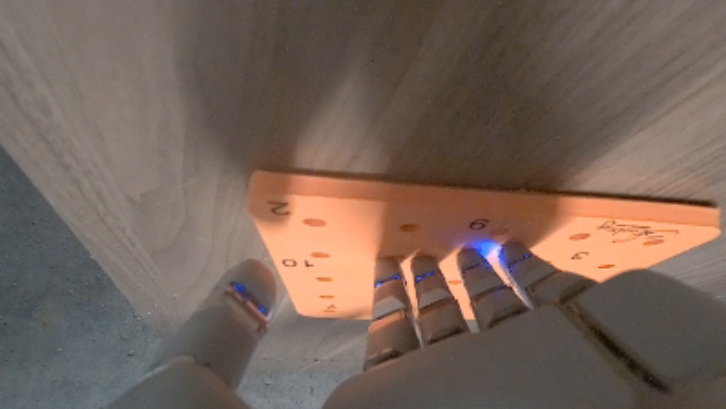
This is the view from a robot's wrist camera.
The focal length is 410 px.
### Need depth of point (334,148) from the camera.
5.5 in

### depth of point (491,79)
4.1 in

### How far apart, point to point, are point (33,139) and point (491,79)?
5.7 in

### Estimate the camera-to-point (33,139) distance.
6.1 in

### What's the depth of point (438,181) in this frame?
5.9 in

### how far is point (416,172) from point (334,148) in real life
1.2 in

